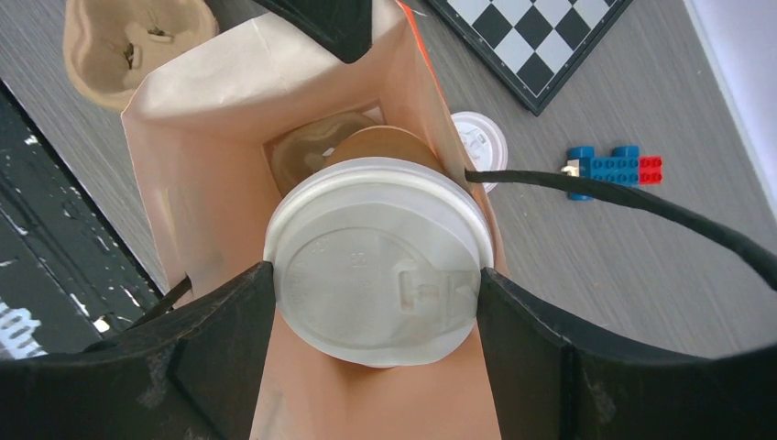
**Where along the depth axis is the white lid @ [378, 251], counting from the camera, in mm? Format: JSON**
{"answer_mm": 133}

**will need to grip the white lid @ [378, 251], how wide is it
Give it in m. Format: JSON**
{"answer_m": 0.075}

